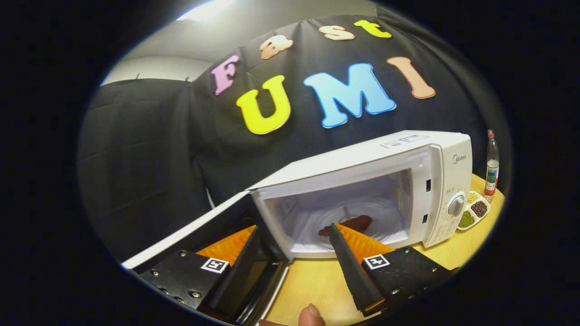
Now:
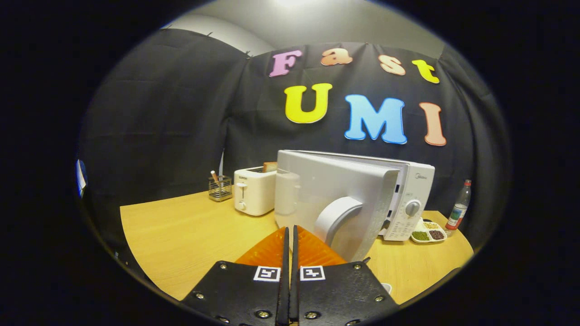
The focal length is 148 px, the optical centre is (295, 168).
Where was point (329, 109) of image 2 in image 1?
[292, 103]
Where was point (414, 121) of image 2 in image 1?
[391, 80]
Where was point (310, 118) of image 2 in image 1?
[277, 122]
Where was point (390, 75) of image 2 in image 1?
[340, 43]
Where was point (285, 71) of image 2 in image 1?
[229, 82]
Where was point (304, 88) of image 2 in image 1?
[255, 91]
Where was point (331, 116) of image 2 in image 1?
[298, 109]
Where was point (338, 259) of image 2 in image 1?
on the gripper
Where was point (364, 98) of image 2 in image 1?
[325, 74]
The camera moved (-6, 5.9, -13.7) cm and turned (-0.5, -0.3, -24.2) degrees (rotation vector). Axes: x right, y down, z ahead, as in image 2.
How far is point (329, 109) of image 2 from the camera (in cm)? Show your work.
Same point in image 1: (292, 103)
Lens distortion: too large to triangulate
Depth by eye ≈ 78.1 cm
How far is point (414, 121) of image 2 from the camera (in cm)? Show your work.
Same point in image 1: (391, 80)
Lens distortion: too large to triangulate
Depth by eye ≈ 57.8 cm
